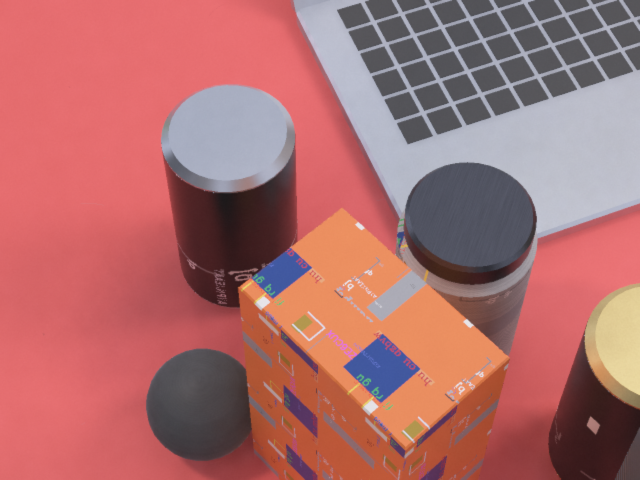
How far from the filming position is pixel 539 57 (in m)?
0.83

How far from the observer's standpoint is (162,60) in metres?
0.85

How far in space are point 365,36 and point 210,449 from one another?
29.6 centimetres

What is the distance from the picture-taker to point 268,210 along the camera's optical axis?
2.230ft

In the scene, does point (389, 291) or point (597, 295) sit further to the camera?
point (597, 295)

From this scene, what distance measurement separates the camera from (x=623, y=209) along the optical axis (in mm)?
780

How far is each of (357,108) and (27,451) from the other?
277 mm

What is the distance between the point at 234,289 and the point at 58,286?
10.4cm

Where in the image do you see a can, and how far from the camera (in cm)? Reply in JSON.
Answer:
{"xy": [230, 186], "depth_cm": 65.4}

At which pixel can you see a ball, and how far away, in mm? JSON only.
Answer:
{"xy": [200, 404], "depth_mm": 665}

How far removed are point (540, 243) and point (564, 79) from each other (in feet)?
0.37

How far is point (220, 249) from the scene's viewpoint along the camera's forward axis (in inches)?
27.54

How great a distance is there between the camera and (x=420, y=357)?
21.54 inches

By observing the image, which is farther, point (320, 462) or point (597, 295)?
point (597, 295)

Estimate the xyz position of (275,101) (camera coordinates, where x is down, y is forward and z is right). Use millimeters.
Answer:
(-69, 680, -22)

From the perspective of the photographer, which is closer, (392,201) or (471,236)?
(471,236)

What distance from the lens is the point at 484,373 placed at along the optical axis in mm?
543

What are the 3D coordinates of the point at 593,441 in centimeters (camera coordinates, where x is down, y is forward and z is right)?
(9.5, 64.1, 12.8)

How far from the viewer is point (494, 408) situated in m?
0.58
